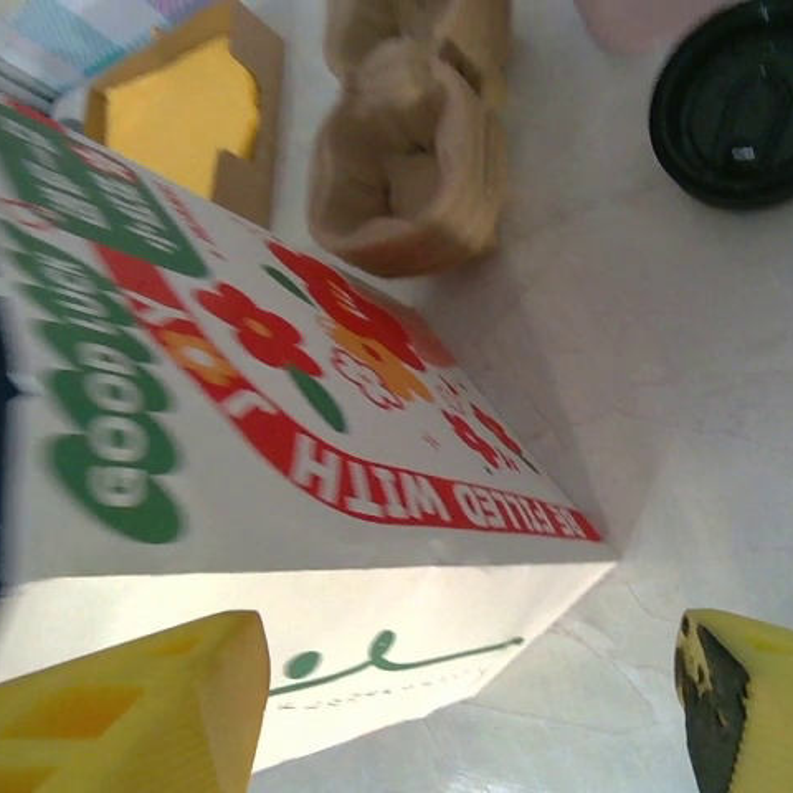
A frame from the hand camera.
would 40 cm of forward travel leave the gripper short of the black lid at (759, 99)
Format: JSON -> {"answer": false}
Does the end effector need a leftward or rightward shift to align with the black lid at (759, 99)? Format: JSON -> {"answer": "right"}
